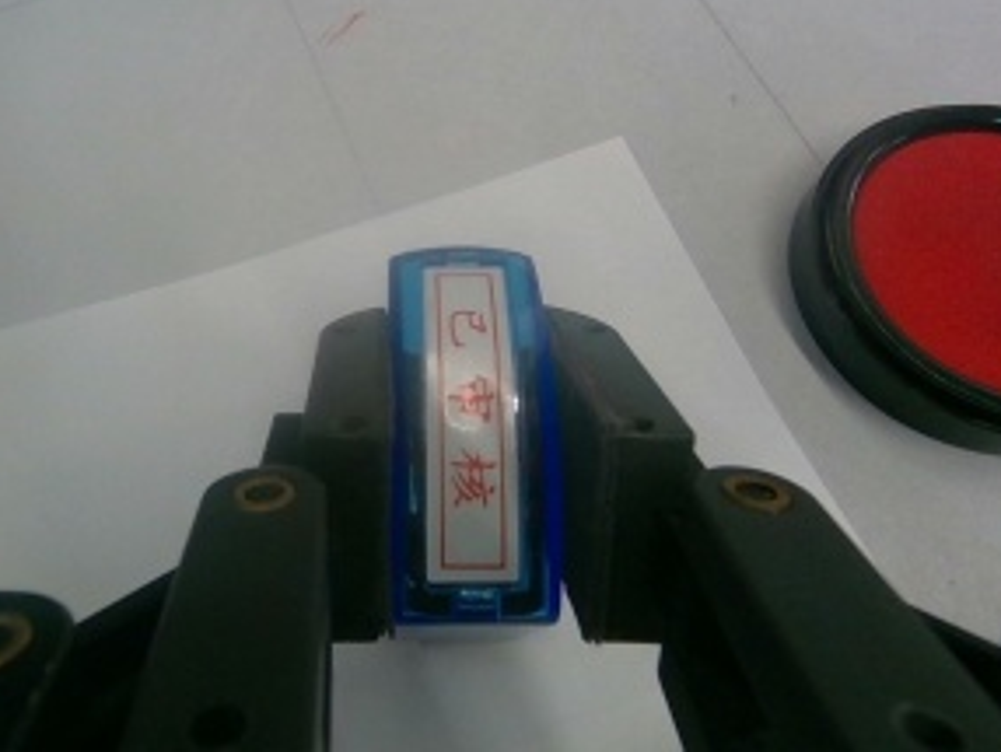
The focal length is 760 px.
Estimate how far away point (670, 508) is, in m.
0.07
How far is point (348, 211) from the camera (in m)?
0.16
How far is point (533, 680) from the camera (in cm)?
12.7
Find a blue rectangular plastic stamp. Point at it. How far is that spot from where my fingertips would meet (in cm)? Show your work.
Where the fingertips would meet: at (454, 375), depth ~ 11.2 cm
Blue rectangular plastic stamp: at (474, 547), depth ~ 8.7 cm
Ahead = object depth - fingertip depth = 8.7 - 11.2 = -2.5 cm
Right of the fingertips ~ 0.0 cm
Down from the fingertips ~ 1.8 cm
Straight-line distance = sqrt(ahead**2 + right**2 + down**2) = sqrt((-2.5)**2 + 0.0**2 + 1.8**2) = 3.1 cm
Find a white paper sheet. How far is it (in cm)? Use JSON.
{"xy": [113, 400], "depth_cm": 14.9}
